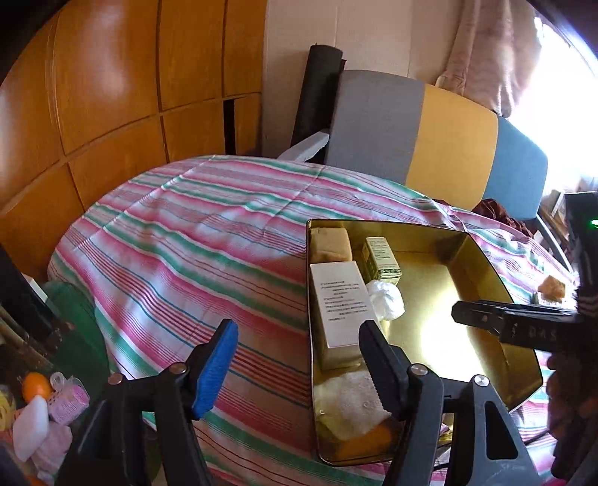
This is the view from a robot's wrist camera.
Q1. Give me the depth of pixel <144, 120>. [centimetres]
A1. 52.7 centimetres

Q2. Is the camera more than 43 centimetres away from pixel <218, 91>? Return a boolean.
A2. True

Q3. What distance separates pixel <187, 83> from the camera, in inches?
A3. 24.0 inches

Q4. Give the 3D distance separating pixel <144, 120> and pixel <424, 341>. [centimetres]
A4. 91.5 centimetres

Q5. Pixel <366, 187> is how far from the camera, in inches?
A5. 18.6 inches

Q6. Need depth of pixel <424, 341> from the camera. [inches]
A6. 8.9 inches

